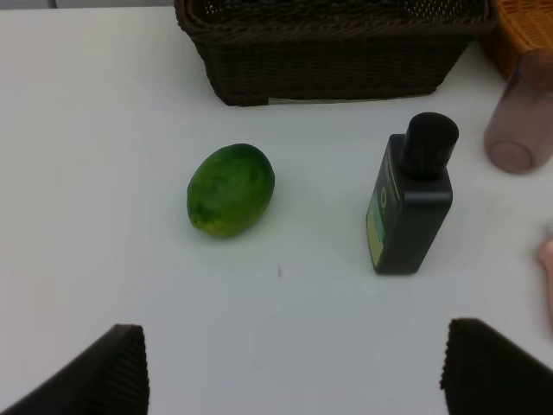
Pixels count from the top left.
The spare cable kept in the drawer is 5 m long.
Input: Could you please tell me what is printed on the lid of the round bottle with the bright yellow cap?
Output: The bottle is square-sided, with a black cap.
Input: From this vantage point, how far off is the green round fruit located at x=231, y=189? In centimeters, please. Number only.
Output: 39.2
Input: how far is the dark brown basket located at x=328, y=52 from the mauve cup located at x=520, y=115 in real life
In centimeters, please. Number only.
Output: 17.4
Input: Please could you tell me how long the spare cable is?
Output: 5 m
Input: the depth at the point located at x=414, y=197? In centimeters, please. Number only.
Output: 34.4
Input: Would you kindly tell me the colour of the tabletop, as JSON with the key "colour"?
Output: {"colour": "white"}
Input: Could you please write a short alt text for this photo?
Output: A robot gripper's view of a white table with a green fruit, a dark bottle and a woven basket.
